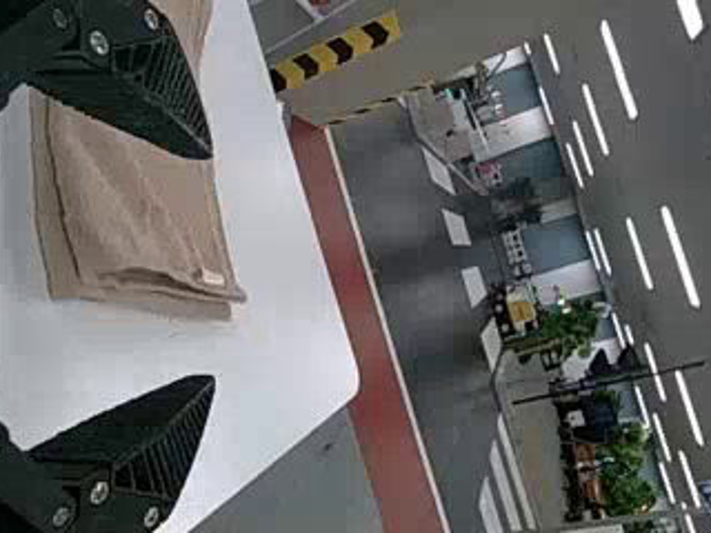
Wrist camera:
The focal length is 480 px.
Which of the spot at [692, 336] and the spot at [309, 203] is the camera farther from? spot at [692, 336]
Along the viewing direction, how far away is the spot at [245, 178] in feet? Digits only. 1.9
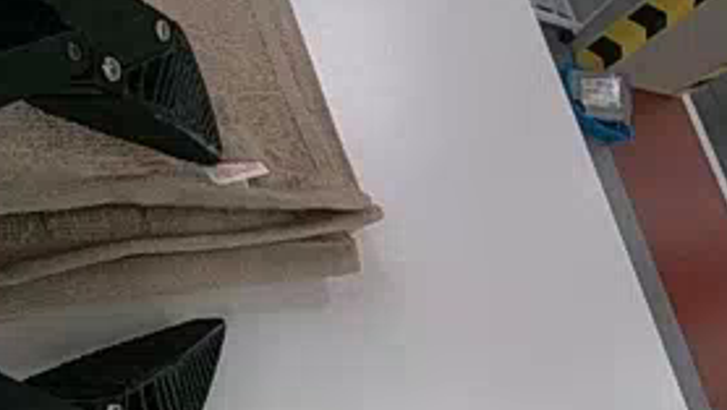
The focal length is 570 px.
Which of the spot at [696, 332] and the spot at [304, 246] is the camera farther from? spot at [696, 332]
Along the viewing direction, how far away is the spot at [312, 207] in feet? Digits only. 0.8
